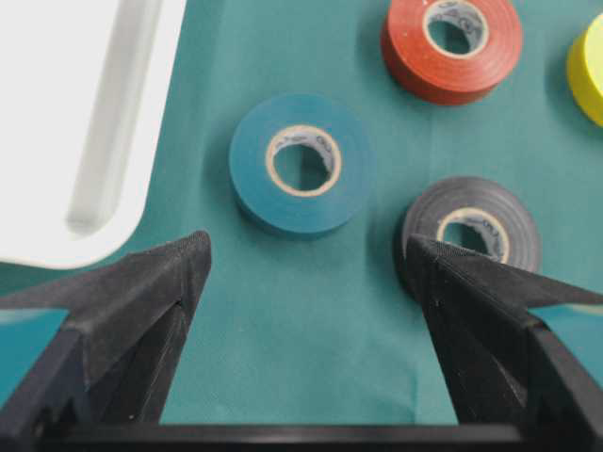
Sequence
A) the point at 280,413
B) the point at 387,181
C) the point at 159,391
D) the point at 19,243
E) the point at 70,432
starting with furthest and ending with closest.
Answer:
the point at 387,181
the point at 280,413
the point at 19,243
the point at 159,391
the point at 70,432

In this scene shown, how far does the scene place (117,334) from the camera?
10.5 cm

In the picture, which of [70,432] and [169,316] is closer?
[70,432]

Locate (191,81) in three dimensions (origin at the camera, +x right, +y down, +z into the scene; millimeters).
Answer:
(-52, -73, 311)

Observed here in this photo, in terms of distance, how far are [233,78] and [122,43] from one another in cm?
6.0

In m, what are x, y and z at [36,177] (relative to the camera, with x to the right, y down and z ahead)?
(-0.123, -0.021, 0.287)

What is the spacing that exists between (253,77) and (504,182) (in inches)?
5.70

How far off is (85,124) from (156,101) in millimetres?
55

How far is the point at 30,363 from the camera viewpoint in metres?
0.089

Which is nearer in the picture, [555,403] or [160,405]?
[555,403]

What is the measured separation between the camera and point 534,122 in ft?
1.090

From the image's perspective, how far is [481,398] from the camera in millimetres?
124

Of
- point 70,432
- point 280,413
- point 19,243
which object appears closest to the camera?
point 70,432

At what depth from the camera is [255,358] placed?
0.917 feet

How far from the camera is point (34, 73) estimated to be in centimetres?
30.0

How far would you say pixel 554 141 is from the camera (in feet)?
1.085

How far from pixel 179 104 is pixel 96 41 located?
0.055m

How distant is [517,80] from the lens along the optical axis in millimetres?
338

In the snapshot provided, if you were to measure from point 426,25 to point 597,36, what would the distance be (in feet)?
0.333

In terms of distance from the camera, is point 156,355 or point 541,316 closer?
point 541,316

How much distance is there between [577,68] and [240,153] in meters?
0.198

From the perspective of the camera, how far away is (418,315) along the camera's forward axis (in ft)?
0.968

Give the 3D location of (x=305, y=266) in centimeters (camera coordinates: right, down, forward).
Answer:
(0.7, 2.2, 29.4)
